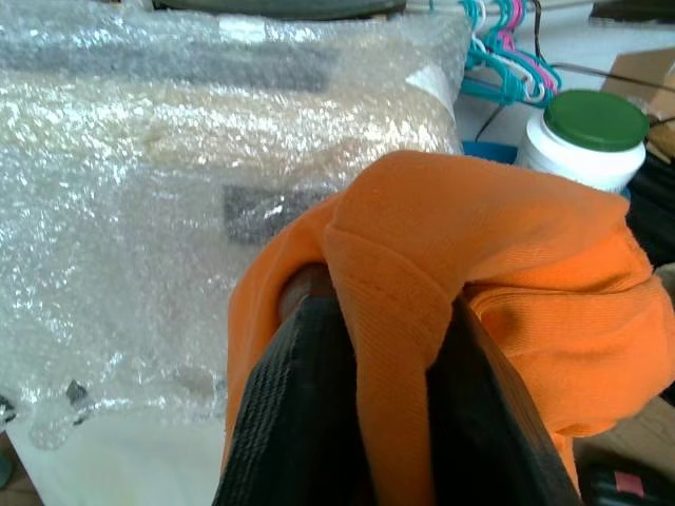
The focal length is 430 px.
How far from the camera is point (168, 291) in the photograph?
0.314m

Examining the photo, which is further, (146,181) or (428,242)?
(146,181)

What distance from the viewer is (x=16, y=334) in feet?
1.134

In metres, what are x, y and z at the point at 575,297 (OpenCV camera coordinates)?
(0.053, 0.011, 0.096)

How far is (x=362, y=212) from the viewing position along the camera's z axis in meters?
0.068

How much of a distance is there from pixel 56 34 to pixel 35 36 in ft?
0.041

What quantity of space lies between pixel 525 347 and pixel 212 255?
0.799 ft

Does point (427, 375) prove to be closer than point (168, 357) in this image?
Yes

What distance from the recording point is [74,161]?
0.277 metres

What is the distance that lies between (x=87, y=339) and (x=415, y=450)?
35.1 centimetres

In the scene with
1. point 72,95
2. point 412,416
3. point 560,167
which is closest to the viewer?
point 412,416

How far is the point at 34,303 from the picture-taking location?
1.082ft

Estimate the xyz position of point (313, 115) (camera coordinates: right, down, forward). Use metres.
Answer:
(-0.016, -0.082, 0.266)

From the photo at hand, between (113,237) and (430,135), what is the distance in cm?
22.8

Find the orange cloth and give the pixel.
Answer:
[475, 273]

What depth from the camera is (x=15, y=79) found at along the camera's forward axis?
0.266 metres

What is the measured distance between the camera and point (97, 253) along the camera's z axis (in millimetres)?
304

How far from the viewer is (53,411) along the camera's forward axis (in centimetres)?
35.6
